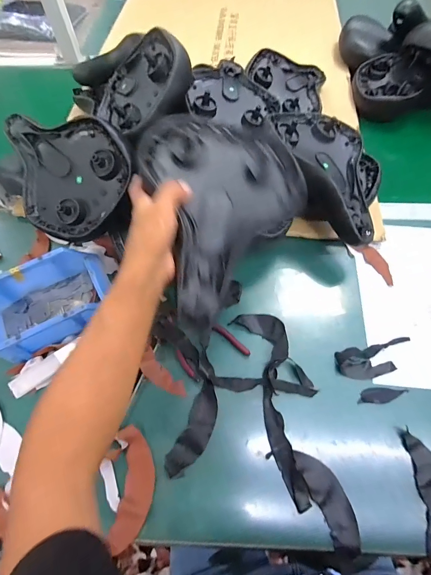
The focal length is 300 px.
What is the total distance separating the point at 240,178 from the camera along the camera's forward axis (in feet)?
1.156

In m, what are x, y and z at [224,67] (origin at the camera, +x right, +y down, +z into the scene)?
(0.018, -0.449, 0.622)

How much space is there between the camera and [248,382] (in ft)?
1.441

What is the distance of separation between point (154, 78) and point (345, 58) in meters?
0.626

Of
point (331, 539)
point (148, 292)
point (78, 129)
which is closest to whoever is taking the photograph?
point (148, 292)

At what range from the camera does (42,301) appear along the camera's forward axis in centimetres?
48.3

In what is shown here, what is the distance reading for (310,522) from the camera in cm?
36.5

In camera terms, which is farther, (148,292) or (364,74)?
(364,74)

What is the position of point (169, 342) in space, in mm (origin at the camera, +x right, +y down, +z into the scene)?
(-68, 83, 456)

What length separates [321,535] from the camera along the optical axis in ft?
1.176

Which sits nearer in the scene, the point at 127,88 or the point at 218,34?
the point at 127,88

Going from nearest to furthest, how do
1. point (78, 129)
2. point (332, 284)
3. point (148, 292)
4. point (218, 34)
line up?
point (148, 292) → point (78, 129) → point (332, 284) → point (218, 34)

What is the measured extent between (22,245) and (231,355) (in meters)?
0.436

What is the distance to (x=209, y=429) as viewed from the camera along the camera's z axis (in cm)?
40.7

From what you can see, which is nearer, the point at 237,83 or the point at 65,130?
the point at 65,130

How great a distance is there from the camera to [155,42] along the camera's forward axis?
0.498m

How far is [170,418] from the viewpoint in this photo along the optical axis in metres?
0.417

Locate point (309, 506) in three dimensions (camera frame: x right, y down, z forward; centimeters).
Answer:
(11.4, 26.6, 36.9)

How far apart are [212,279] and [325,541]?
33.3 cm

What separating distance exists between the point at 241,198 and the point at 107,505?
402 millimetres

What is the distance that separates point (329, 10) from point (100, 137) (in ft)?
3.325

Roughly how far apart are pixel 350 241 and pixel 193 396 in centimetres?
33.4

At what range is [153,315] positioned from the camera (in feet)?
1.030
